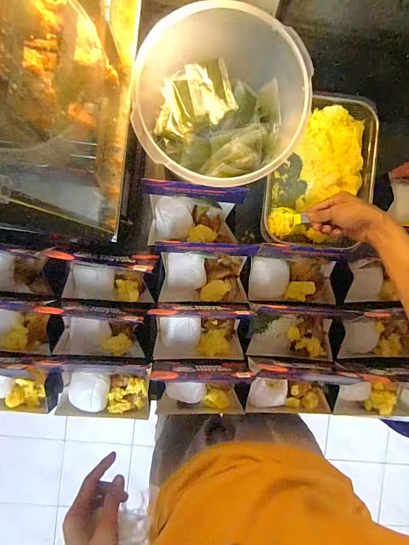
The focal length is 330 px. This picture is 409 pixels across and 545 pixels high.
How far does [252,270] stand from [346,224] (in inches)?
7.61

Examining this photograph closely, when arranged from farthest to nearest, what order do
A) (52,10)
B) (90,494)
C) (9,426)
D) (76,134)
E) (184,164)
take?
(9,426)
(184,164)
(76,134)
(90,494)
(52,10)

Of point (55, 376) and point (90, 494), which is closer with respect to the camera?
point (90, 494)

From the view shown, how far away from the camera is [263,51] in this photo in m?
0.576

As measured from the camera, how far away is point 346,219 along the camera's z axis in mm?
533

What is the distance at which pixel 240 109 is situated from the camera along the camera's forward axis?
559 millimetres

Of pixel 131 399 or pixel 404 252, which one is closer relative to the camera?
pixel 404 252

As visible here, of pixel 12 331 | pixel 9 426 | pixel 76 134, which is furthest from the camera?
pixel 9 426

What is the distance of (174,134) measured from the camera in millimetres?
559

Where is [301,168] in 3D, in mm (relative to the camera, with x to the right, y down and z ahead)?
(205, -220, 690)

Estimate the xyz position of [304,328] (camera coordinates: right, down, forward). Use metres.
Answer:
(0.202, 0.112, 0.657)

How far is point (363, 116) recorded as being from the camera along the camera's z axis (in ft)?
2.115

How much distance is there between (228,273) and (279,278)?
0.104 metres

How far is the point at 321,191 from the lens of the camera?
2.192 ft

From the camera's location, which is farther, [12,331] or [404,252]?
[12,331]

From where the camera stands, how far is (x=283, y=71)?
0.569 m

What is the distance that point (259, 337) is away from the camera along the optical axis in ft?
2.122

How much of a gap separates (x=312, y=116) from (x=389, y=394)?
0.577 metres

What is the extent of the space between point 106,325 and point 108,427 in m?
1.170

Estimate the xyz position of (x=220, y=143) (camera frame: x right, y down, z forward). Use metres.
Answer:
(0.028, -0.218, 0.550)

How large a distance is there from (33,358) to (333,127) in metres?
0.724

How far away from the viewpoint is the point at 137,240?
68.8 cm

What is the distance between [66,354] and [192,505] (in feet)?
1.215
